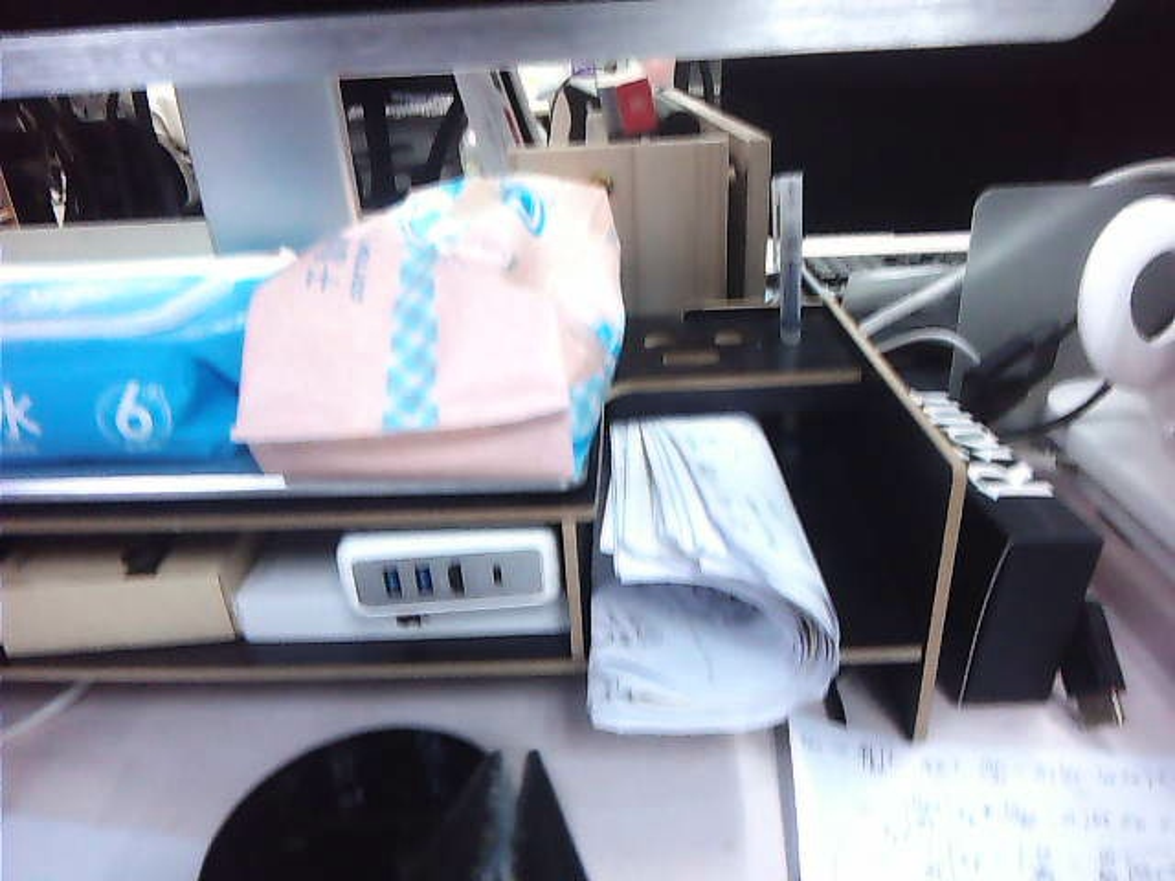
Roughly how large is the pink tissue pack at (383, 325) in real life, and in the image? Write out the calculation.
Real size ≈ 13.6 cm
Edge pixels: (248, 322), (620, 333)
Apparent size = √((620 − 248)² + (333 − 322)²) = 372 px
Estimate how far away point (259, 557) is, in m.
0.340
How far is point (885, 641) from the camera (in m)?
0.315
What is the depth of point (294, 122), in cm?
37.1
